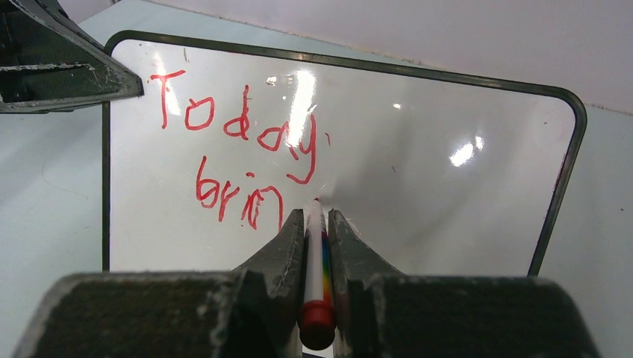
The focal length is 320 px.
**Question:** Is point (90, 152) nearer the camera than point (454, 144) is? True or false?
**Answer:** False

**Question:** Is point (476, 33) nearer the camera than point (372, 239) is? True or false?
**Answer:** False

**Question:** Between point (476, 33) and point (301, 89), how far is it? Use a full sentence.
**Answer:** Going straight from point (301, 89) to point (476, 33) covers 38.1 cm.

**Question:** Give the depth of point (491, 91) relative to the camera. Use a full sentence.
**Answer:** The range from the camera to point (491, 91) is 18.3 cm.

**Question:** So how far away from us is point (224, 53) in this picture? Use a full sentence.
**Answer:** From where the picture was taken, point (224, 53) is about 20.1 cm away.

